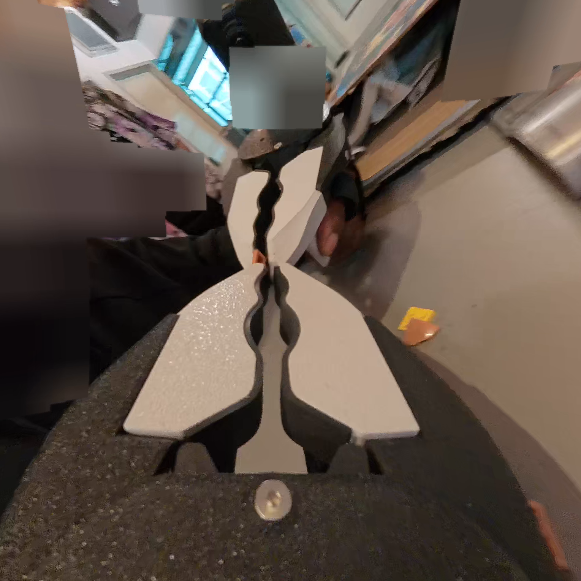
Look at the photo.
Query: How far away does the spot at pixel (539, 332) sit from the point where this was shot? Answer in centimeters. Leave out the unit.
Result: 13.4
Query: How far away does the spot at pixel (233, 166) sit from the point where this was shot? Answer in centimeters. Leave out the unit.
Result: 23.1
Query: How far away does the spot at pixel (423, 21) sit from the point where this was shot? Answer in centimeters. Leave out the unit.
Result: 38.0
Query: How far away does the spot at pixel (243, 382) sit from the point where this was shot? Answer in centimeters. Leave out the unit.
Result: 7.3
